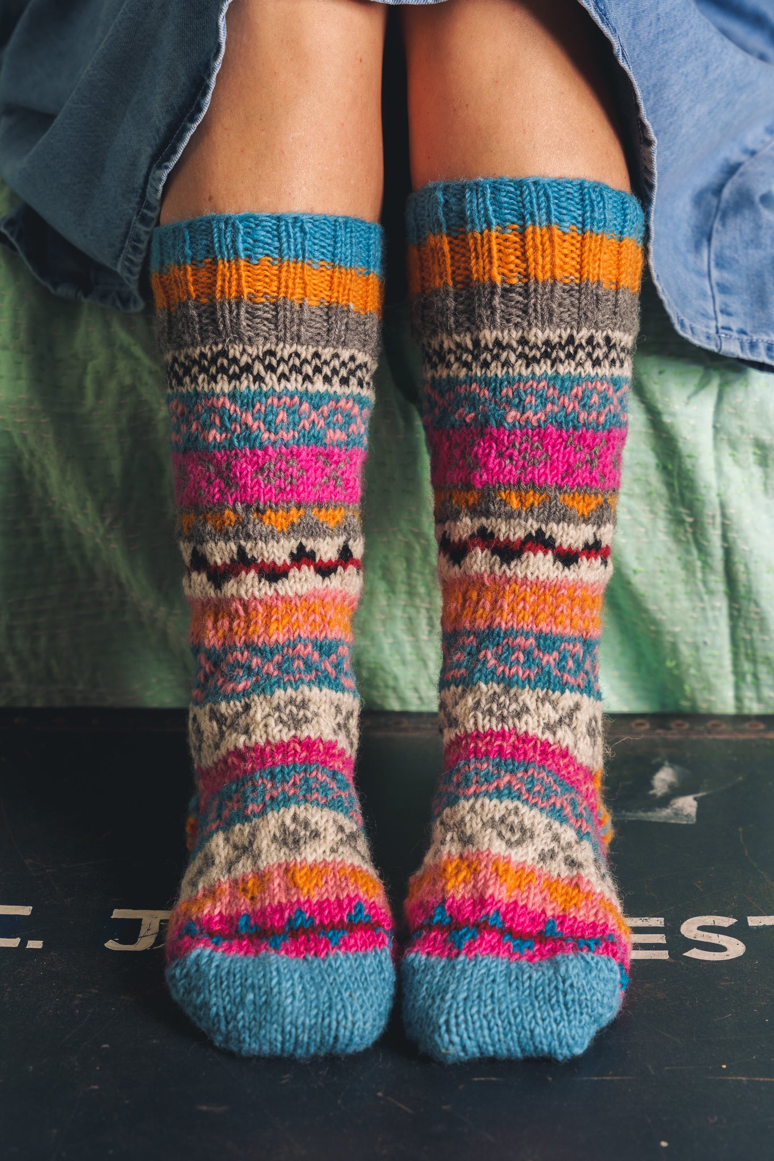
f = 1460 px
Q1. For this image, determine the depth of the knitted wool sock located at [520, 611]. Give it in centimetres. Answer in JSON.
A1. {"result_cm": 69.3}

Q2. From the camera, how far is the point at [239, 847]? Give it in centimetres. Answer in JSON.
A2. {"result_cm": 65.4}

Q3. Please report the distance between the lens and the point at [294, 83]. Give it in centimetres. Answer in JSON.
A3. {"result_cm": 66.1}

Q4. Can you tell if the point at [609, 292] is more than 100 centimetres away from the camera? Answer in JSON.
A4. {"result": false}

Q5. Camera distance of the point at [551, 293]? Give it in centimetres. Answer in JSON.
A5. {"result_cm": 67.4}

